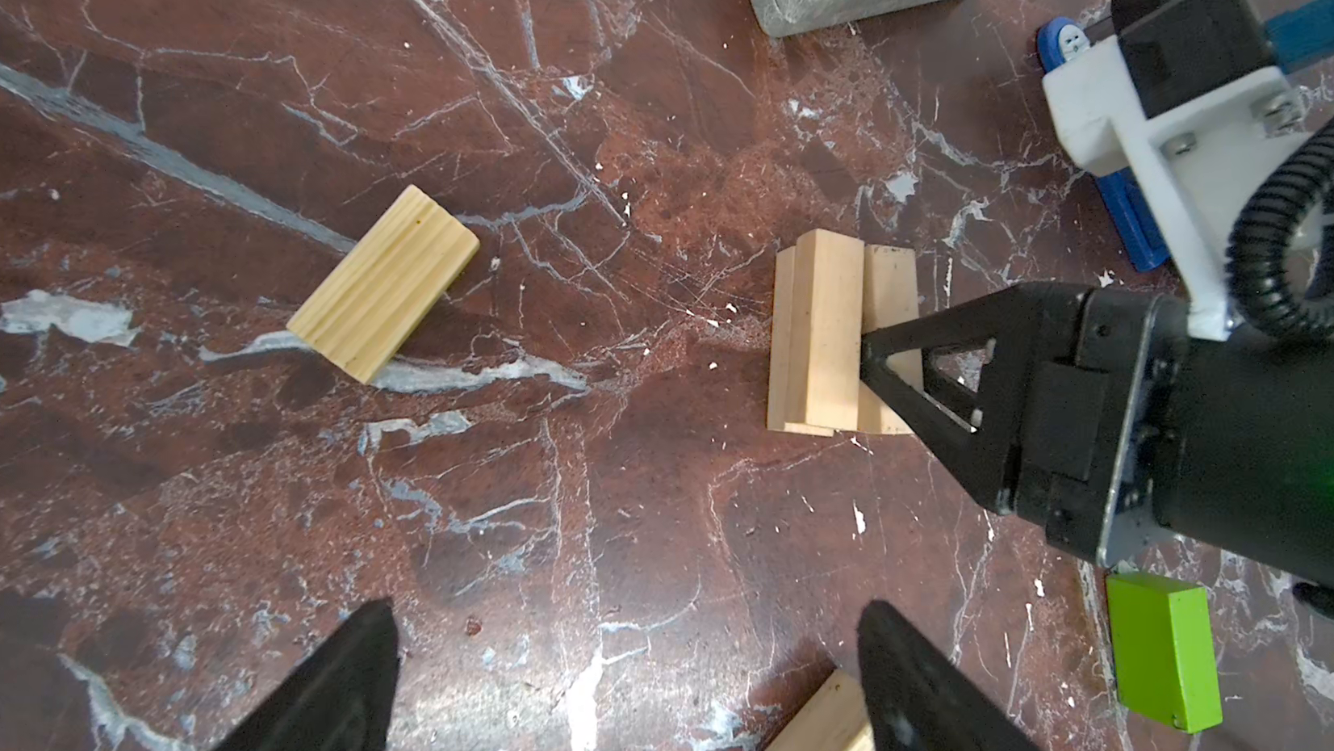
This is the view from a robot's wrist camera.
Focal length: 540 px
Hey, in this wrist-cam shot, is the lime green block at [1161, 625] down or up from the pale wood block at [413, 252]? down
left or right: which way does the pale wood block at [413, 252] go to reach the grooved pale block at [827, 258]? right
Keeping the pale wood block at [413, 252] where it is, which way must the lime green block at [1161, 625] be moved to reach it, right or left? left
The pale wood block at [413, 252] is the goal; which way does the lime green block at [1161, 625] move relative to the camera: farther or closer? closer
